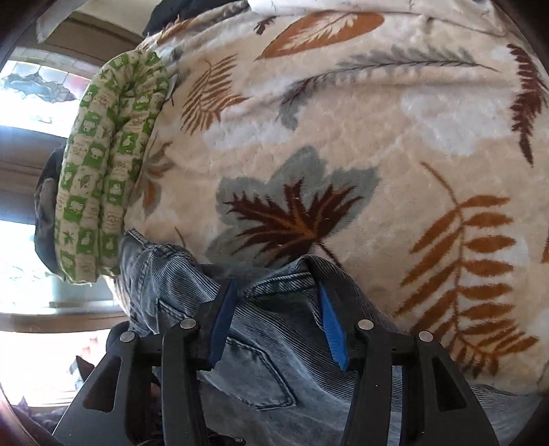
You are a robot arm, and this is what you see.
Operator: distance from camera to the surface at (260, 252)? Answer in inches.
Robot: 7.0 in
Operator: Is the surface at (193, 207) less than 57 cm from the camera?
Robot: yes
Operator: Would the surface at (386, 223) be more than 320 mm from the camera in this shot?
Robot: no
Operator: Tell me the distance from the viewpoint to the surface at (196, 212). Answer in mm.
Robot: 224 mm
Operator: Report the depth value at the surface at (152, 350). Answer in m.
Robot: 0.060 m
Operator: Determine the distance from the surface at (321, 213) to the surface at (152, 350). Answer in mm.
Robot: 138 mm
